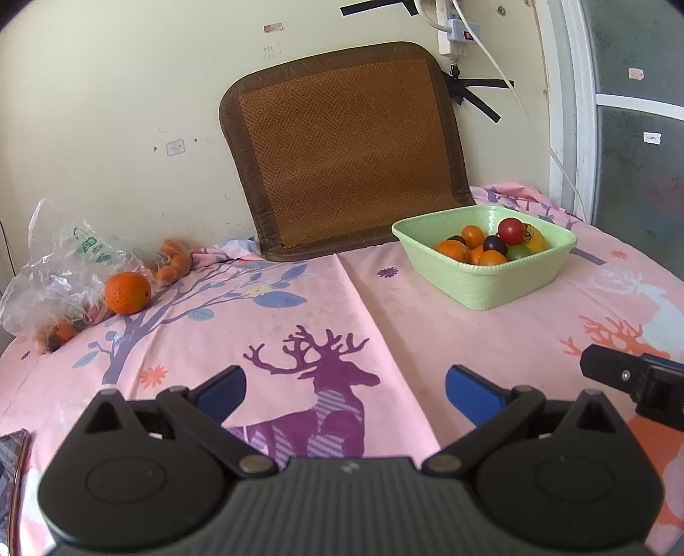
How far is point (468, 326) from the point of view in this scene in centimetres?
26.7

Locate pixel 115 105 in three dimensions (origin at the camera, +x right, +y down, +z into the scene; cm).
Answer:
(-41.2, -33.2, 37.0)

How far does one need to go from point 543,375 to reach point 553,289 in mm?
134

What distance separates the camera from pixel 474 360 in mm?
231

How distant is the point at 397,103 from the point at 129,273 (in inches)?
19.47

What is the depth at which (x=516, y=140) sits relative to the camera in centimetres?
54.1

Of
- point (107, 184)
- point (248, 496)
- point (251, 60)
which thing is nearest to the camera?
point (248, 496)

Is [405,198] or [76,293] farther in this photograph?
[405,198]

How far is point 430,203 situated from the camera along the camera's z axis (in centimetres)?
54.4

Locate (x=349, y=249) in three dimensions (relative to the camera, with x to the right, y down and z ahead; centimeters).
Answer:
(0.0, -6.9, 47.9)

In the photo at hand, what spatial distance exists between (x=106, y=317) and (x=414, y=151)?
0.564 m

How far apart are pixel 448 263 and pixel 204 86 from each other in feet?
1.551

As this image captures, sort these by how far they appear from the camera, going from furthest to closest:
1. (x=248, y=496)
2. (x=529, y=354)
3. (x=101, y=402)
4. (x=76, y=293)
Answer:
(x=76, y=293) → (x=529, y=354) → (x=101, y=402) → (x=248, y=496)

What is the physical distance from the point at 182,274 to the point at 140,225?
141 mm

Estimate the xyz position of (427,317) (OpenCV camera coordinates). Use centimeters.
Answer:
(7.1, 2.1, 28.6)

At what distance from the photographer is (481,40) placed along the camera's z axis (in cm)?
42.9

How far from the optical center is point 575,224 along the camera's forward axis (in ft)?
1.414

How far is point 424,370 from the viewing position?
0.231 meters

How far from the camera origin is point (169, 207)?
1.597 ft

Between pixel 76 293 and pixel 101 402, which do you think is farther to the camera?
pixel 76 293

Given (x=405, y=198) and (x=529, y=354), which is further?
(x=405, y=198)

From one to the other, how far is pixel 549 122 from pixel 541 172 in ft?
0.403

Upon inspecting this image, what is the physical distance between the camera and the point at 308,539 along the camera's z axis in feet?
0.129
